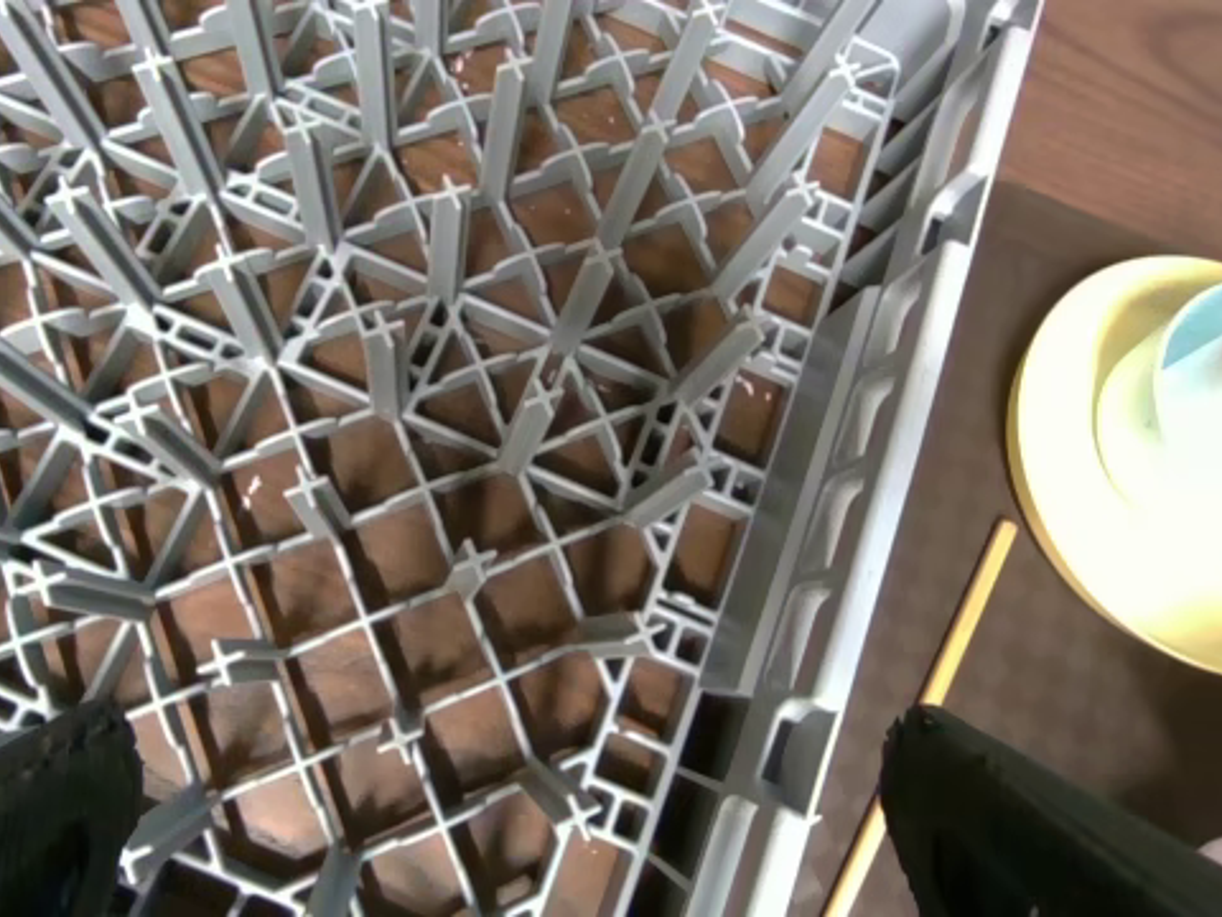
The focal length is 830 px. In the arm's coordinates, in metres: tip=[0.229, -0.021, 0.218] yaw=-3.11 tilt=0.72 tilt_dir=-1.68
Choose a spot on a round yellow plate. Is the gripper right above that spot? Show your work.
Round yellow plate: at (1200, 594)
Going straight down, the gripper lands at: (426, 697)
Gap right in the picture ≈ 0.330 m
Gap up in the picture ≈ 0.043 m
Picture right, in the arm's axes = (cos(yaw), sin(yaw)) = (cos(-3.11), sin(-3.11)) = (-1.000, -0.032)
Picture up, in the arm's axes = (-sin(yaw), cos(yaw)) = (0.032, -1.000)
Move = gap right · picture right + gap up · picture up = 0.330 · (-1.000, -0.032) + 0.043 · (0.032, -1.000) = (-0.329, -0.054) m
Goal = tip + move = (0.229, -0.021) + (-0.329, -0.054) = (-0.100, -0.075) m
Distance to move = √((-0.329)² + (-0.054)²) = 0.333 m
Lined up (within 0.02 m)? 0.333 ≥ 0.02, so no
